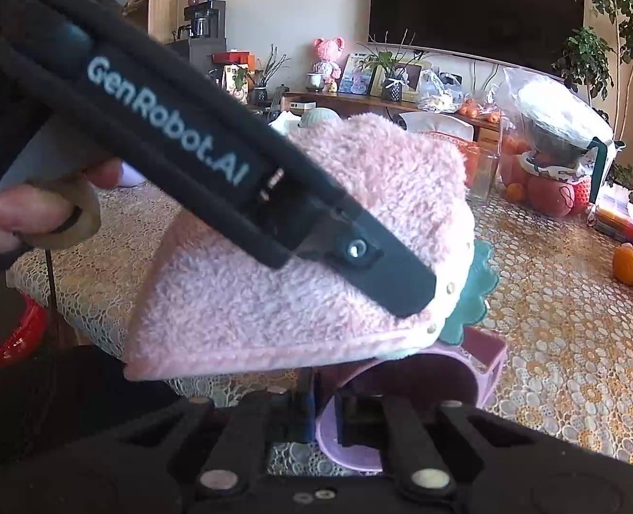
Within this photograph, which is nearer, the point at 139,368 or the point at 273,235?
the point at 273,235

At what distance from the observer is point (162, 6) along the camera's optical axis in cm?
237.5

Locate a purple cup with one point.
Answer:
(410, 374)

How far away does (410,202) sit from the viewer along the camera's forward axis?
113 mm

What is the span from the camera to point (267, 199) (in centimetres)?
6.4

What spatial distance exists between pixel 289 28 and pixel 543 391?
2596 millimetres

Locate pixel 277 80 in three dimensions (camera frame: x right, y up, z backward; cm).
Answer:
(-28.5, 127.1, -234.6)

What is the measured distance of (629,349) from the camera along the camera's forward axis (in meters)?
0.23

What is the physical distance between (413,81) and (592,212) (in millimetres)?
1627

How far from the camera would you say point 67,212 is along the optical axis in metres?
0.10

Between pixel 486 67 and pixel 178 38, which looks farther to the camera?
pixel 178 38

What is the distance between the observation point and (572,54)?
1.16 m

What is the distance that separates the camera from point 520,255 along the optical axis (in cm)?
36.5

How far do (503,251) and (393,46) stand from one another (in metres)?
1.92

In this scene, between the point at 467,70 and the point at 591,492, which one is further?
the point at 467,70

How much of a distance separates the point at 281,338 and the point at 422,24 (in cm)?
212.0

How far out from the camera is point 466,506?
0.04 metres

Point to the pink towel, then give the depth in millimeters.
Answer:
(285,292), 99 millimeters

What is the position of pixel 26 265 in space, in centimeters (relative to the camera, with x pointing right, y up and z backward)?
(-34.0, 0.0, -31.9)
